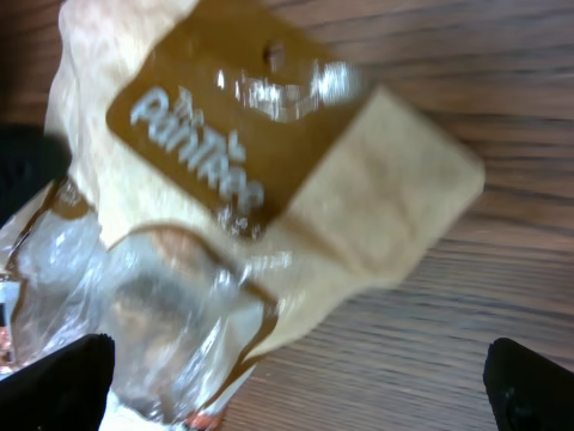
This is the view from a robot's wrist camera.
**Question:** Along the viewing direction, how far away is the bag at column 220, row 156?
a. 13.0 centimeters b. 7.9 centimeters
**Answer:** a. 13.0 centimeters

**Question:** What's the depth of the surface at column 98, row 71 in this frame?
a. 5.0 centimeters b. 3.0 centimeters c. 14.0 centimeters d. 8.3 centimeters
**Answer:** c. 14.0 centimeters

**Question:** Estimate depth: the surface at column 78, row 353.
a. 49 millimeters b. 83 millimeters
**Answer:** b. 83 millimeters

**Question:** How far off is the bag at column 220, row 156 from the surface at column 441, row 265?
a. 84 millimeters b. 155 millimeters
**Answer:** a. 84 millimeters

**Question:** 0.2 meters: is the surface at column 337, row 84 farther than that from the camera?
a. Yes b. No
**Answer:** b. No

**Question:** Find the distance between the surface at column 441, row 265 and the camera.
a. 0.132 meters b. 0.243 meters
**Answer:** a. 0.132 meters

